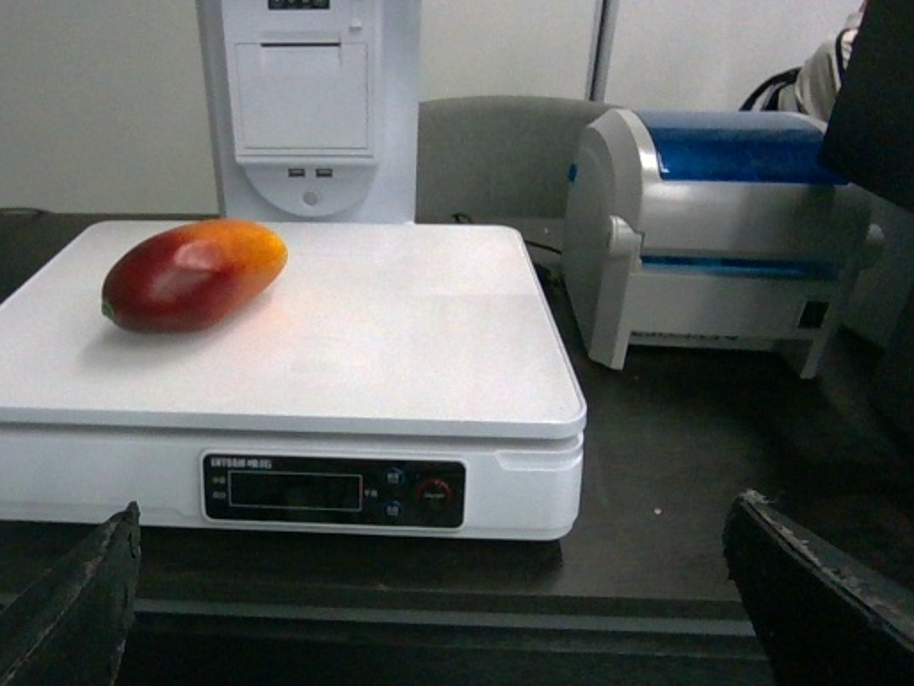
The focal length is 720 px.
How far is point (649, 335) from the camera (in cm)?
57.2
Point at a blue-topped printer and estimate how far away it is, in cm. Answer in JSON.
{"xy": [710, 237], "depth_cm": 50.3}
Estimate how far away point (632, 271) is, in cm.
51.6
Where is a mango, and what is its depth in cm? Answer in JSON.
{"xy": [192, 274], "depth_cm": 39.8}
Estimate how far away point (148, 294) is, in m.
0.391
